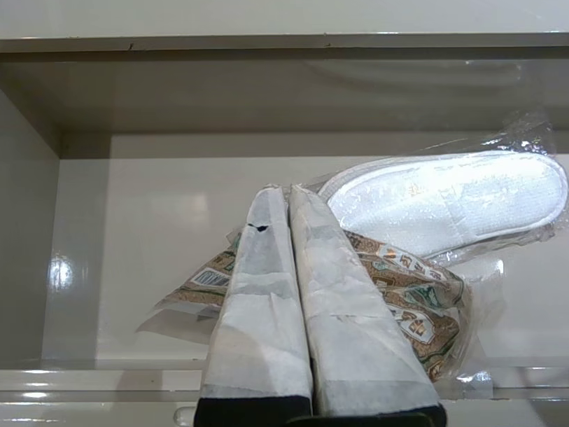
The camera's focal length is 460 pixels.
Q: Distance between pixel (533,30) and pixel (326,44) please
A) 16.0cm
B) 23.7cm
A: A
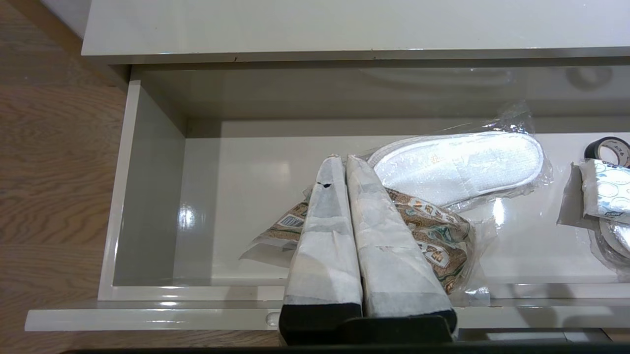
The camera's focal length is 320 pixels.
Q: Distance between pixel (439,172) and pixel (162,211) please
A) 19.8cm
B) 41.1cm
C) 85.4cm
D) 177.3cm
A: B
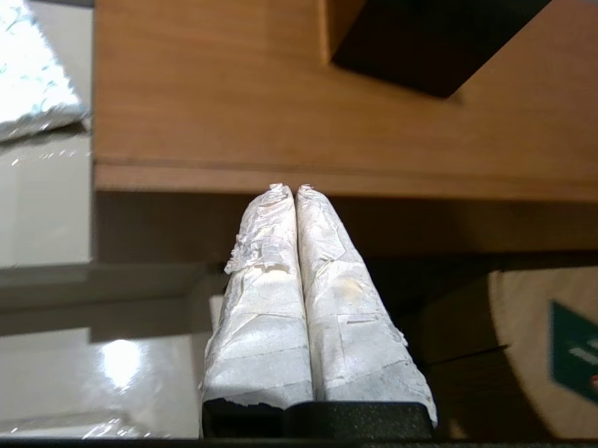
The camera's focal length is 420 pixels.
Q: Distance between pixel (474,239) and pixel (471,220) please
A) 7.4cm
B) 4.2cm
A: A
